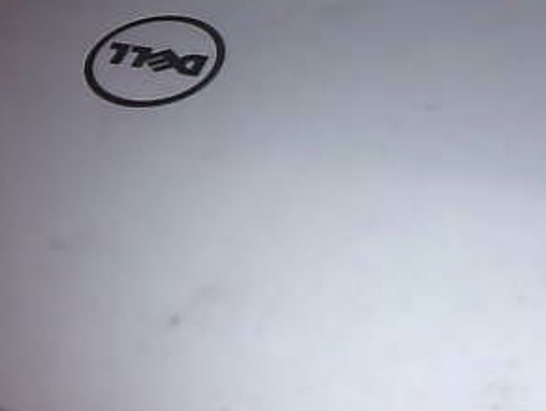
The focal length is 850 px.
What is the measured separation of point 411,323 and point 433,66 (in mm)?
80

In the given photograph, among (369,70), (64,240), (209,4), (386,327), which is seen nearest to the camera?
(386,327)

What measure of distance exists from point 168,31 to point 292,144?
0.06m

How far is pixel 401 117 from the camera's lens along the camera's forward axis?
214mm

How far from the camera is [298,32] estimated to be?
9.49 inches

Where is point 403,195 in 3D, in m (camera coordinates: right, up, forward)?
(0.030, 0.002, 0.197)

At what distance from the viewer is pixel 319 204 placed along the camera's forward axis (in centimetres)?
19.8

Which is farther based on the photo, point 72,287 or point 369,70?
point 369,70

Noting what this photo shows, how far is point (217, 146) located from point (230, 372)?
0.06 m

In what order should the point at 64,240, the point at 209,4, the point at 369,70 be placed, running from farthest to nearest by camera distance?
the point at 209,4 > the point at 369,70 > the point at 64,240

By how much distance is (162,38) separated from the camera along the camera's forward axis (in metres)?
0.24

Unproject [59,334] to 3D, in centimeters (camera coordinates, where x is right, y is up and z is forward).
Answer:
(-4.5, -2.7, 18.1)

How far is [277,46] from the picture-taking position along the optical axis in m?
0.24

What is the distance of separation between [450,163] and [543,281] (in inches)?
1.47

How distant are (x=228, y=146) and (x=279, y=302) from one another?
49 mm

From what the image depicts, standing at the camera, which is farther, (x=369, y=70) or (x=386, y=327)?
(x=369, y=70)

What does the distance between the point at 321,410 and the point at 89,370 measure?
48mm

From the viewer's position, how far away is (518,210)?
0.19 metres

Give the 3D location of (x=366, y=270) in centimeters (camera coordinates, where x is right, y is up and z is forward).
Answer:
(2.0, -1.4, 18.5)

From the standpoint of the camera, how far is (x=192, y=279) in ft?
0.61

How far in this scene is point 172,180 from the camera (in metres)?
0.21

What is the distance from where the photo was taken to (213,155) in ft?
0.69

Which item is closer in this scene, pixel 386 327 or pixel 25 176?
pixel 386 327
